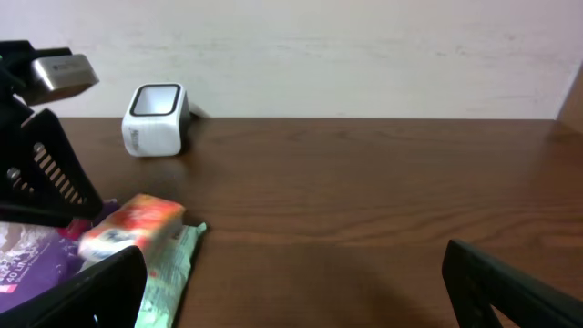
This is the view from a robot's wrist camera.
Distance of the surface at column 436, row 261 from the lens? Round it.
about 29 centimetres
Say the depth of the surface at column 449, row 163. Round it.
about 45 centimetres
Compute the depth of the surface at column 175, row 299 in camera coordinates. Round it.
about 24 centimetres
